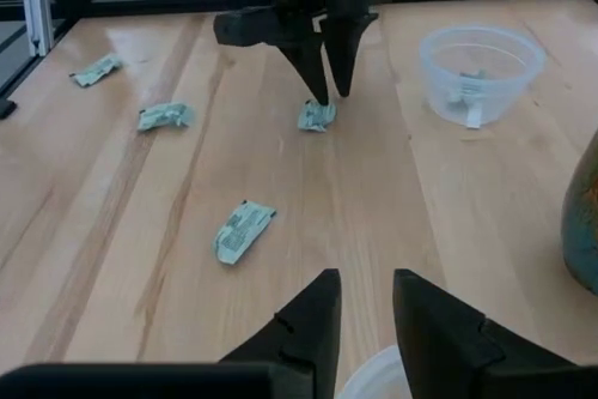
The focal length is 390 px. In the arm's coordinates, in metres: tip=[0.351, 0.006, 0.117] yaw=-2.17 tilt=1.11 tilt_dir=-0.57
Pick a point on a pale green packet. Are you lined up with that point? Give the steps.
Pale green packet: at (251, 216)
Spot straight below the gripper: (360, 382)
Error right in the image ≈ -0.073 m
Error up in the image ≈ 0.135 m
Image right, in the arm's axes = (cos(yaw), sin(yaw)) = (cos(-2.17), sin(-2.17)) = (-0.564, -0.826)
Image up, in the arm's axes = (-sin(yaw), cos(yaw)) = (0.826, -0.564)
Move = error right · image right + error up · image up = -0.073 · (-0.564, -0.826) + 0.135 · (0.826, -0.564) = (0.153, -0.016) m
Target = tip + move = (0.351, 0.006) + (0.153, -0.016) = (0.504, -0.010) m
Length of the move = √(0.153² + (-0.016)²) = 0.154 m
Lined up (within 0.02 m)? 0.154 ≥ 0.02, so no
